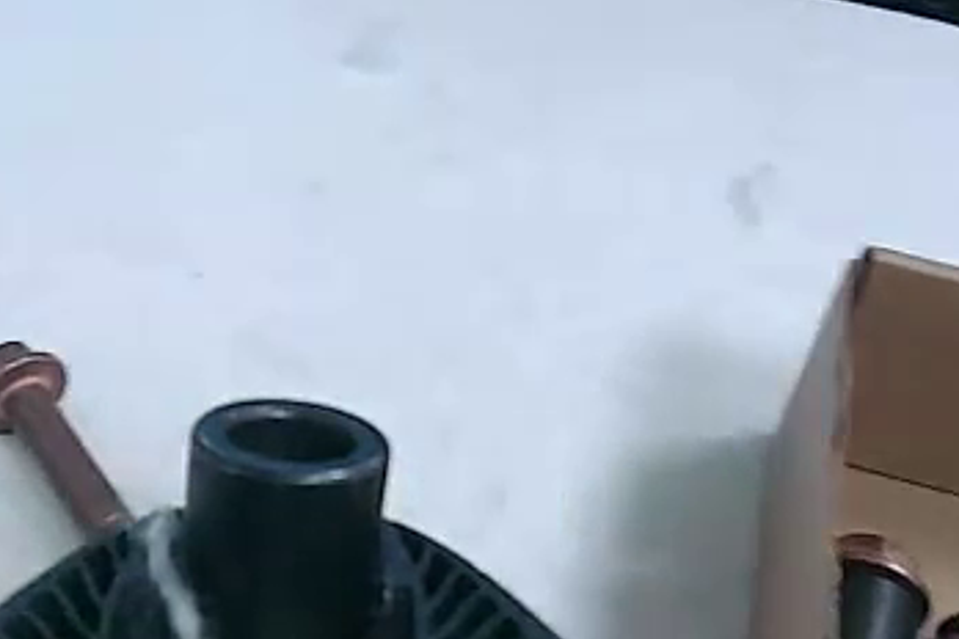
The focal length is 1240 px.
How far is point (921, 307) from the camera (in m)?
0.231
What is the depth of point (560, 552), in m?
0.242
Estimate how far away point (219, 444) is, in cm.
12.0
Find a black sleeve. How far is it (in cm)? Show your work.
Pixel: (285, 488)
Endpoints: (172, 601), (378, 609)
Apparent span = √((378 − 172)² + (609 − 601)²) = 206 px
Real span ≈ 2.1 cm
Distance from the camera = focal length × real span ÷ apparent span = 1240 × 2.1 ÷ 206 = 12.6 cm
